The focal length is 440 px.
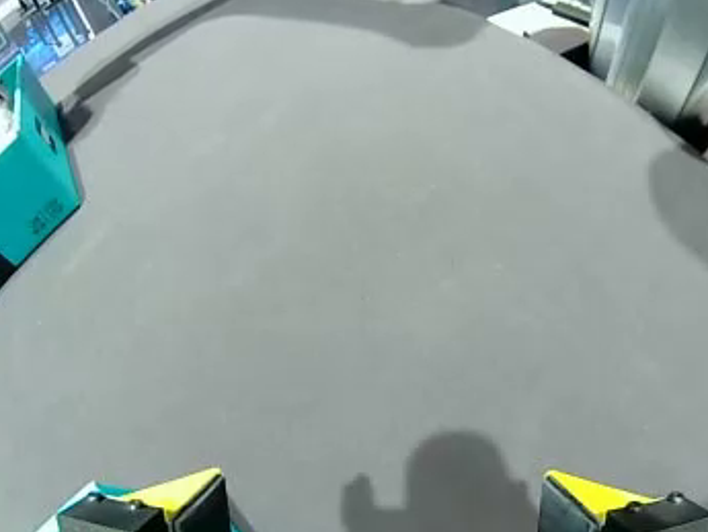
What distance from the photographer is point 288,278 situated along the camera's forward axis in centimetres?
37.2

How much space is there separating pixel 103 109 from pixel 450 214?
57.5cm

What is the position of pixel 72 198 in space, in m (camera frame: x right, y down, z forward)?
(-0.355, -0.096, 0.461)

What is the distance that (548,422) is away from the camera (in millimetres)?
278

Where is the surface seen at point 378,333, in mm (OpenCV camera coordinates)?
(19, 52, 334)

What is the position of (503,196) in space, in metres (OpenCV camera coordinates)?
(0.137, -0.068, 0.385)

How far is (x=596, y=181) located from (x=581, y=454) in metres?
0.266

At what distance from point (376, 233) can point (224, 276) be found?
141 mm

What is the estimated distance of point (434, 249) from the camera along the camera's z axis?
365 millimetres

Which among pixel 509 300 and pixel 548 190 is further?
pixel 548 190

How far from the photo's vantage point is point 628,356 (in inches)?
11.48

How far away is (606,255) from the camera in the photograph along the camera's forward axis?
33.9 centimetres

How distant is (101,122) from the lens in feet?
1.867

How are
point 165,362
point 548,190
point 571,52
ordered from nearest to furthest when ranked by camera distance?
point 165,362, point 548,190, point 571,52

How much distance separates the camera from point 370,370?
0.320 metres

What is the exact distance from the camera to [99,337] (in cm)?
37.2

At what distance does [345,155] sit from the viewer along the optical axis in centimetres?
43.6

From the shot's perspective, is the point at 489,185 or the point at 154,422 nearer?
the point at 154,422

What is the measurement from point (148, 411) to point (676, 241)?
509 millimetres

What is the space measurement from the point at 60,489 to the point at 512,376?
41.8 cm

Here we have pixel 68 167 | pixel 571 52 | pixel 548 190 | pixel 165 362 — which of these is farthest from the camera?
pixel 571 52

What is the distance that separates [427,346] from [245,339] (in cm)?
14.8

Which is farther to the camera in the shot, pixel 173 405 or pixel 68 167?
pixel 68 167
